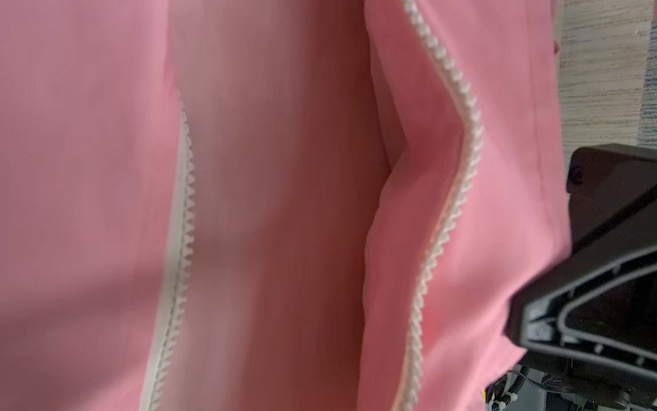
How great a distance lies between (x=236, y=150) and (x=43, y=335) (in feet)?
0.214

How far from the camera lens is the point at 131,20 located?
0.299 feet

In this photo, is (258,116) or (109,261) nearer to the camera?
(109,261)

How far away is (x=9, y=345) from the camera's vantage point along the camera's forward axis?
8.5 cm

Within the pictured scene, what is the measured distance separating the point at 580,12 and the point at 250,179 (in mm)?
676

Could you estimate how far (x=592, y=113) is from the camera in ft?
1.984

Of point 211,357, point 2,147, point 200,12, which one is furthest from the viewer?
point 211,357

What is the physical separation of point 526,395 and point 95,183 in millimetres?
675

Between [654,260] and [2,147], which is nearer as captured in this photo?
[2,147]

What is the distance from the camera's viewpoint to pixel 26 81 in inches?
3.18

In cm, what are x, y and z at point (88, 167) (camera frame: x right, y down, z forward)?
(-5.6, -0.8, 9.1)

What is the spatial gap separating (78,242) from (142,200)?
1.7 centimetres

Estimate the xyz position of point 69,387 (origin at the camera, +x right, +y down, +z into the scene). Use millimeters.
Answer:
(-65, 43, 95)

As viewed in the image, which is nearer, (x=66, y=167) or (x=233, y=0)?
(x=66, y=167)

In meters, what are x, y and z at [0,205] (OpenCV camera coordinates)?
(-0.068, 0.000, 0.080)

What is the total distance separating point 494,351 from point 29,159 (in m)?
0.132

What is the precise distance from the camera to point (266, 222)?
131 mm

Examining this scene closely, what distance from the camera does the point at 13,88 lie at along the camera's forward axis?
8.0 cm

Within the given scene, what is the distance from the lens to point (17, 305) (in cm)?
8.5

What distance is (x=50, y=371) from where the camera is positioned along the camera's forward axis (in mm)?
92

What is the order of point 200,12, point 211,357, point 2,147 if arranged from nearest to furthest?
1. point 2,147
2. point 200,12
3. point 211,357

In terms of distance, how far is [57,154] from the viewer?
3.39 inches

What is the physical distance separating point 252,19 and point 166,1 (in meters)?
0.024
